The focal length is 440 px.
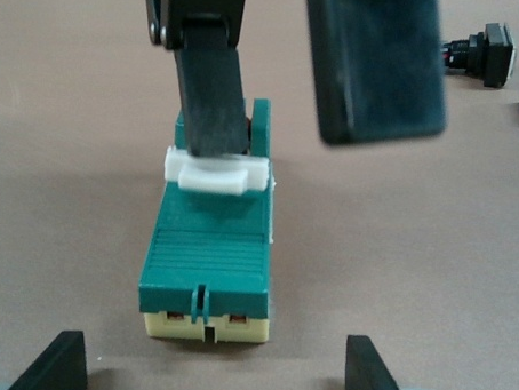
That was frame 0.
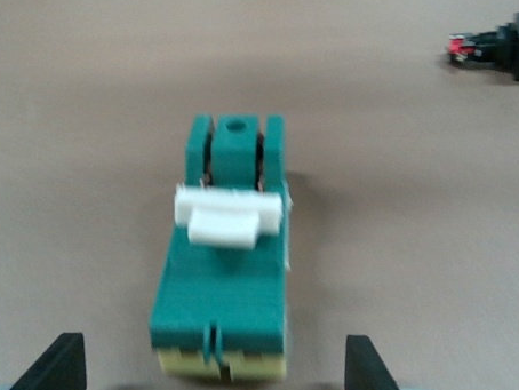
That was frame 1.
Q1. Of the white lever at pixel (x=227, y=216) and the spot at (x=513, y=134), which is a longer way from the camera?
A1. The spot at (x=513, y=134)

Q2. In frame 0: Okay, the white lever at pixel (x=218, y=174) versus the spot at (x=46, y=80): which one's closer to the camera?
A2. The white lever at pixel (x=218, y=174)

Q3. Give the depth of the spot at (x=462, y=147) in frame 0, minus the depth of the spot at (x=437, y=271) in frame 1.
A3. 8.1 centimetres

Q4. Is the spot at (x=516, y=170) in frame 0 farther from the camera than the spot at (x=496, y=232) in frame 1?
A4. Yes

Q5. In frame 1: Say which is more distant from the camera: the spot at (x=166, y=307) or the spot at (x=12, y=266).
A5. The spot at (x=12, y=266)

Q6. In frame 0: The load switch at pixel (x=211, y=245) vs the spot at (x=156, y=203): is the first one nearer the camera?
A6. Yes

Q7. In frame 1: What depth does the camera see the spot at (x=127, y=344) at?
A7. 16.5 centimetres

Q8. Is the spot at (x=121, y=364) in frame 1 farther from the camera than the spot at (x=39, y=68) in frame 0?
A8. No

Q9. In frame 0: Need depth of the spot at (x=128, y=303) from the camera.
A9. 17.1 centimetres

